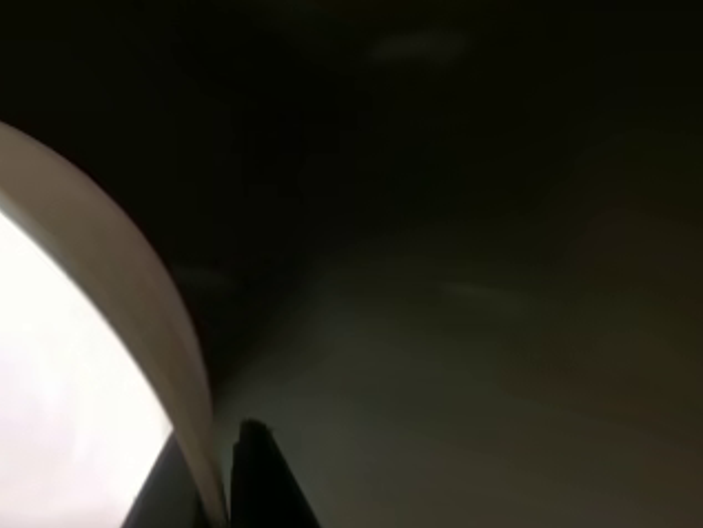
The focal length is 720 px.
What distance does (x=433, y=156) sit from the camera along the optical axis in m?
0.12

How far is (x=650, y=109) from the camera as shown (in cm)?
12.3

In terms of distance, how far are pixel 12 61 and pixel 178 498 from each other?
74mm

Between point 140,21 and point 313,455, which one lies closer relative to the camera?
point 140,21

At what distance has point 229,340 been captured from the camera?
0.414ft

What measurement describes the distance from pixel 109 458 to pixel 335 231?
6.0cm

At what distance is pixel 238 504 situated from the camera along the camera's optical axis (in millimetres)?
74

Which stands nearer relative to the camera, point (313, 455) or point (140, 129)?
point (140, 129)

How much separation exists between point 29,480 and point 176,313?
0.05 meters

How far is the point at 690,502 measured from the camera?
0.15 metres

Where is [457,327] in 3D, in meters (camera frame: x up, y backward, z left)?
(-0.011, -0.131, -0.017)

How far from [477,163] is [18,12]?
0.252 ft

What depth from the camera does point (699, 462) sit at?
147 mm

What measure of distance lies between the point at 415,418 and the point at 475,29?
68 millimetres

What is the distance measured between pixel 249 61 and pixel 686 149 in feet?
0.23

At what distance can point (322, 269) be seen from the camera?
0.12 meters

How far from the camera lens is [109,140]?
0.365ft

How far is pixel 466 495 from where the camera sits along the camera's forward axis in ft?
0.47

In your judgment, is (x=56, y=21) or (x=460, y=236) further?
(x=460, y=236)

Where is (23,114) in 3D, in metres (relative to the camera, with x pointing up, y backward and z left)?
(0.024, -0.107, 0.053)

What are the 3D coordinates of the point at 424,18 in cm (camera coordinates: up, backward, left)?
(3.7, -11.2, -1.1)
